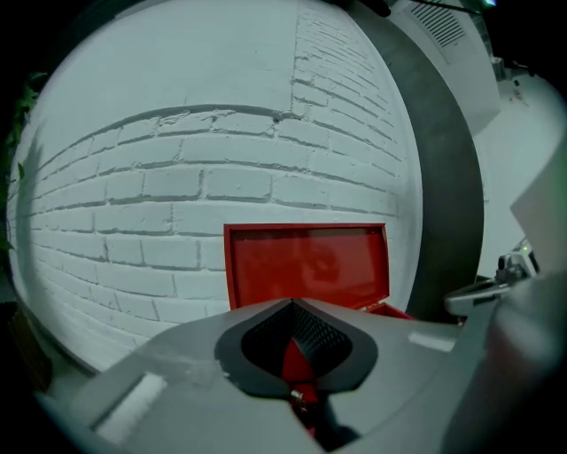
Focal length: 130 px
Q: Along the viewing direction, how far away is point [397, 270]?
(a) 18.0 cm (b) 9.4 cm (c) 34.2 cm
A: c
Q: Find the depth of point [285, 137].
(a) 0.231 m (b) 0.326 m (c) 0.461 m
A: a
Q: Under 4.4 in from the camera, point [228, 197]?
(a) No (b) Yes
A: a
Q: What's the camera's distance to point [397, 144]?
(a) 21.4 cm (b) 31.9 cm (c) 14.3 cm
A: b
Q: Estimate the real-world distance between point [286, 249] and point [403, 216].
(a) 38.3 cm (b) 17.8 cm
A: a
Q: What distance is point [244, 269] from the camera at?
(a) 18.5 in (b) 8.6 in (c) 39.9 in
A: b
